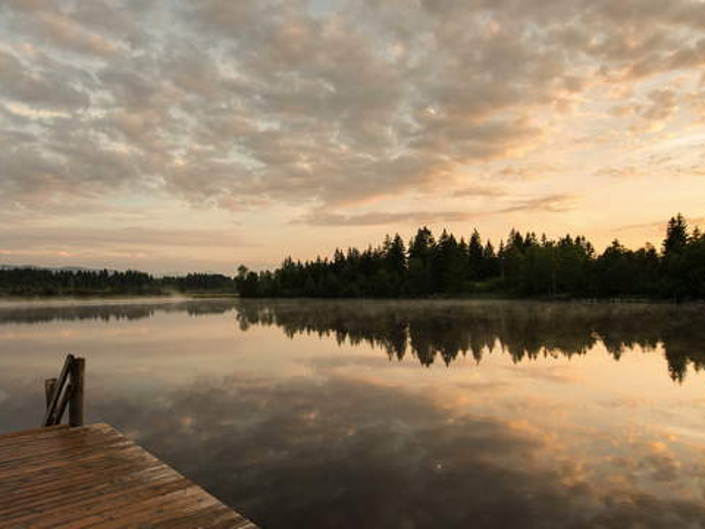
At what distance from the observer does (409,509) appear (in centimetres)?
904

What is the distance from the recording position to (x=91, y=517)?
24.4ft

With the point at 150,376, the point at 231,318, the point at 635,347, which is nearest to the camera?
the point at 150,376

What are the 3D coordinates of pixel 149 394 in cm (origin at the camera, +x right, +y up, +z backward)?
(-839, -539, -1970)

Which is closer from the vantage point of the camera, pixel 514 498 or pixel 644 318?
pixel 514 498

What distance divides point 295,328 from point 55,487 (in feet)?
132

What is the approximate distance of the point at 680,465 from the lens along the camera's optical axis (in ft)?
36.1

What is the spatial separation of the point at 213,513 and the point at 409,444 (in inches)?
260

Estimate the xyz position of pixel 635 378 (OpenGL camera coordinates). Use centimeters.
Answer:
(1284, -519, -2117)

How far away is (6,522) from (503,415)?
43.3ft

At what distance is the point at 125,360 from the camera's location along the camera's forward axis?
2868cm

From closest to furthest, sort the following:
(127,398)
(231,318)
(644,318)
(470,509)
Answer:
1. (470,509)
2. (127,398)
3. (644,318)
4. (231,318)

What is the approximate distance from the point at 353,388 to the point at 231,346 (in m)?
18.3

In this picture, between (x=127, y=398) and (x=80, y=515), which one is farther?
(x=127, y=398)

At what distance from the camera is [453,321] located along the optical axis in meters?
53.4

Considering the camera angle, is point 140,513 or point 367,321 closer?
point 140,513

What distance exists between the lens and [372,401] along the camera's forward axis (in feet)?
57.8

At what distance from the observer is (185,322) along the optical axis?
6120 cm

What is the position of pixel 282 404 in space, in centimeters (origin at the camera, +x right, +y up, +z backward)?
(-256, -518, -1745)

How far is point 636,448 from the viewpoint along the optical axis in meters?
12.1

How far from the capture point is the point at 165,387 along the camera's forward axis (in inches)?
827

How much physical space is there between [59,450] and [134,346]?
26.9m

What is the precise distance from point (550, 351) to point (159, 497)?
26.6 metres
